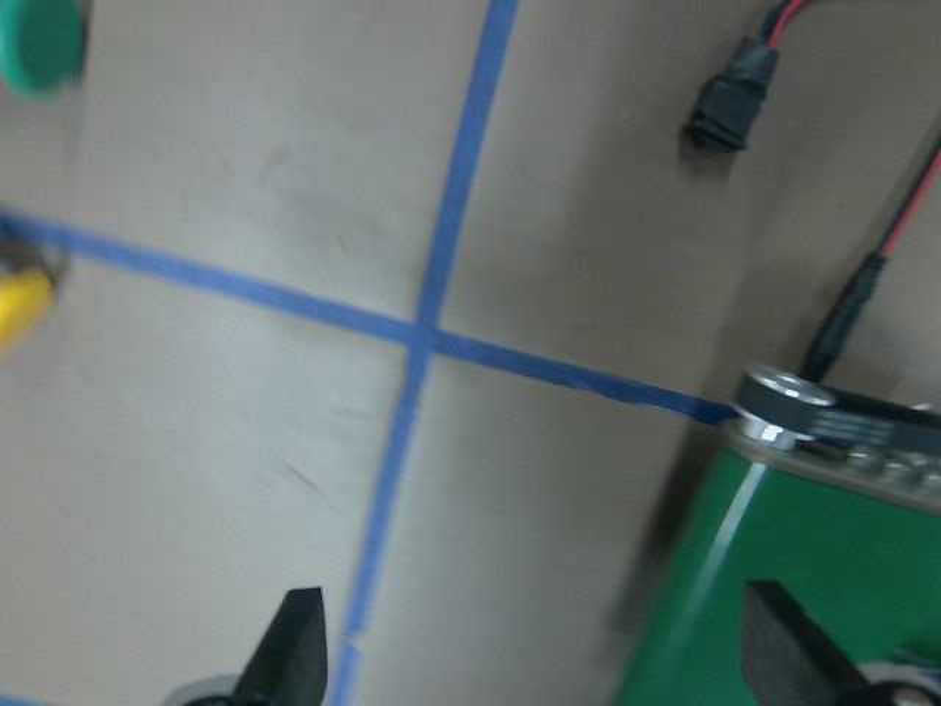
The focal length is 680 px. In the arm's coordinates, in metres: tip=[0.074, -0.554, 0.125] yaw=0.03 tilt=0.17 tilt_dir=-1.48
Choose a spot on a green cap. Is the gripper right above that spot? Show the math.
Green cap: pixel (40, 30)
Going straight down, the gripper lands at: (501, 401)
Offset right in the picture ≈ -0.152 m
Offset up in the picture ≈ 0.143 m
Picture right, in the arm's axes = (cos(yaw), sin(yaw)) = (cos(0.03), sin(0.03)) = (1.000, 0.030)
Picture up, in the arm's axes = (-sin(yaw), cos(yaw)) = (-0.030, 1.000)
Move = offset right · picture right + offset up · picture up = -0.152 · (1.000, 0.030) + 0.143 · (-0.030, 1.000) = (-0.156, 0.138) m
Target = tip + move = (0.074, -0.554) + (-0.156, 0.138) = (-0.082, -0.416) m
Length of the move = √((-0.156)² + 0.138²) = 0.208 m
Lined up (within 0.02 m)? 0.208 ≥ 0.02, so no
